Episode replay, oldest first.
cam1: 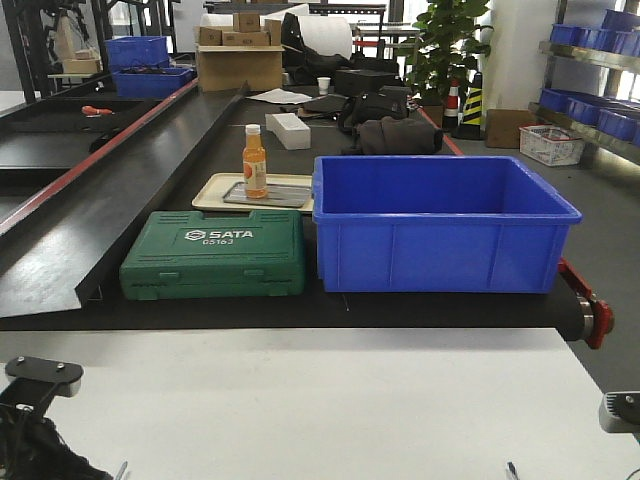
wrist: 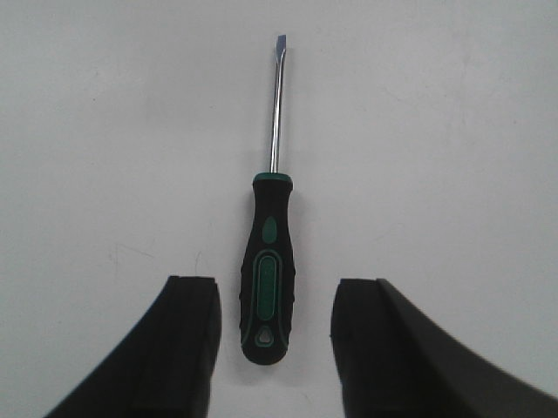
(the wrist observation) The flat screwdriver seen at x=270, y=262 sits 242 millimeters from the camera.
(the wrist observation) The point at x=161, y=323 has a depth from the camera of 90 millimeters.
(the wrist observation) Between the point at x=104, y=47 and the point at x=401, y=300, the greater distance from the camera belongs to the point at x=104, y=47.
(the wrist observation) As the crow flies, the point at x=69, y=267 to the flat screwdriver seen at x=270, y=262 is 130 millimeters.
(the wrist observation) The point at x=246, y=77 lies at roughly 301 millimeters from the camera.
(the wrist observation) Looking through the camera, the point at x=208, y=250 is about 273 millimeters away.
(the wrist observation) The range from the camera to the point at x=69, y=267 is 271 millimeters.
